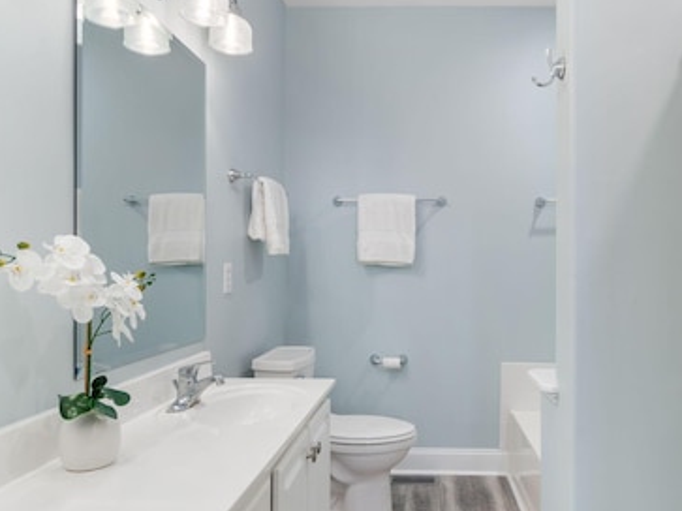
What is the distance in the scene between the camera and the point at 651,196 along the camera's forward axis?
104 cm

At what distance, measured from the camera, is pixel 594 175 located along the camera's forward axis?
107cm

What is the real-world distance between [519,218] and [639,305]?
5.40ft

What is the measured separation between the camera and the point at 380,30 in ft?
9.21

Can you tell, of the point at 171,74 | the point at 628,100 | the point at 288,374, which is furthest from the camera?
the point at 288,374

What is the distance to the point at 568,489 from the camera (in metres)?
1.10

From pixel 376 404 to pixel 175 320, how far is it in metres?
1.45

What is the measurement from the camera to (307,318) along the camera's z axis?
111 inches

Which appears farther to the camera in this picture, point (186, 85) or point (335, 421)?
point (335, 421)

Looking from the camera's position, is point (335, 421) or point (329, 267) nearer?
point (335, 421)

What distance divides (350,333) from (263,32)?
5.40 ft

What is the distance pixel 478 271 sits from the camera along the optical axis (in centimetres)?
265

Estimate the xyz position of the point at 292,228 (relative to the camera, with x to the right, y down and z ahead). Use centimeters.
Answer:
(-25, -15, 286)

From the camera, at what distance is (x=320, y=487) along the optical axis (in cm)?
157

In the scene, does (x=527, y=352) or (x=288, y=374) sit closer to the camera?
(x=288, y=374)

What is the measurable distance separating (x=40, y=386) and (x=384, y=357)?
72.2 inches

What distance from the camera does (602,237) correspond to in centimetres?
106

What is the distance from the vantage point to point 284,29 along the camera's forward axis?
9.49 feet

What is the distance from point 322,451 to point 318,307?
1.26 meters

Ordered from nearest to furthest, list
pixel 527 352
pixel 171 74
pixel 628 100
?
pixel 628 100 → pixel 171 74 → pixel 527 352

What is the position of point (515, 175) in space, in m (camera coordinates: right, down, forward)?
(1.03, -0.46, 2.63)

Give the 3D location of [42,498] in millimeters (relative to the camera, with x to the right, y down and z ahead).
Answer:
(-507, 430, 932)

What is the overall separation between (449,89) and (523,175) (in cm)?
66
